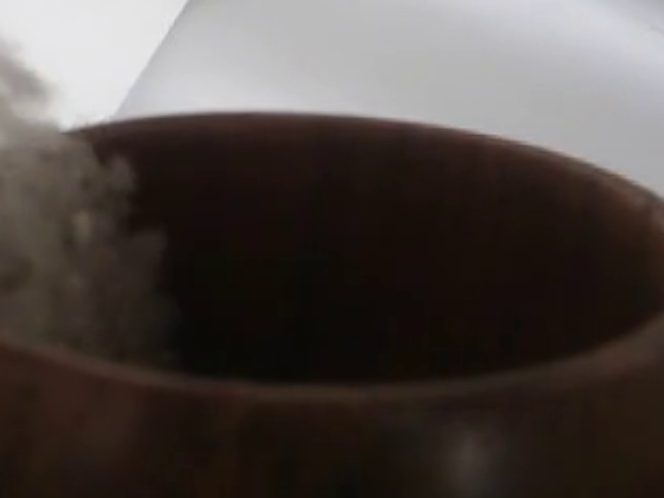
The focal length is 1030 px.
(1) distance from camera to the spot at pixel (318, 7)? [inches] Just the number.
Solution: 23.9
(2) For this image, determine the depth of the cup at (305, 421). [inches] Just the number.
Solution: 2.7
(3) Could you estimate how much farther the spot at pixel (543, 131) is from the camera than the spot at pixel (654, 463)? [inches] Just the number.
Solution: 20.9
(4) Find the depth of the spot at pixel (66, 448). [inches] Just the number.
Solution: 2.8
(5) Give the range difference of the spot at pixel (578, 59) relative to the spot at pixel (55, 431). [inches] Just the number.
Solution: 22.1
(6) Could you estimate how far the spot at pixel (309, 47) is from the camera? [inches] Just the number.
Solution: 23.5
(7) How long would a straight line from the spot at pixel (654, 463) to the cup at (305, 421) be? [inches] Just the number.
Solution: 1.1
